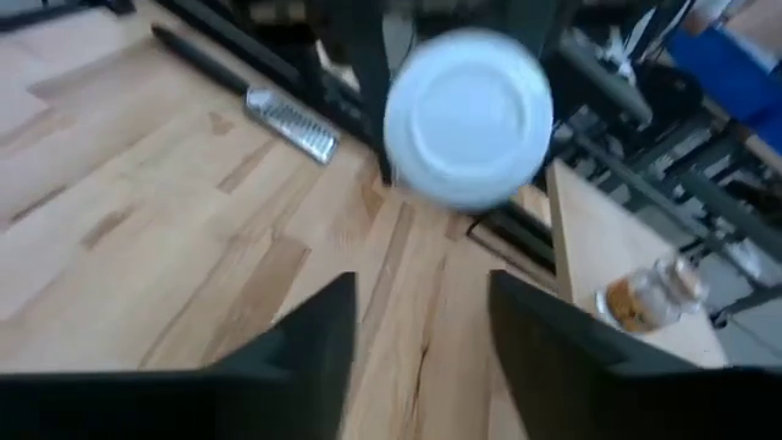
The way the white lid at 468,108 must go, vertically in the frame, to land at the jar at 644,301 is down.
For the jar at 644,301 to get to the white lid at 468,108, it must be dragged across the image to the left.
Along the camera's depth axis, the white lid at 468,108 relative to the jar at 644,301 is closer.
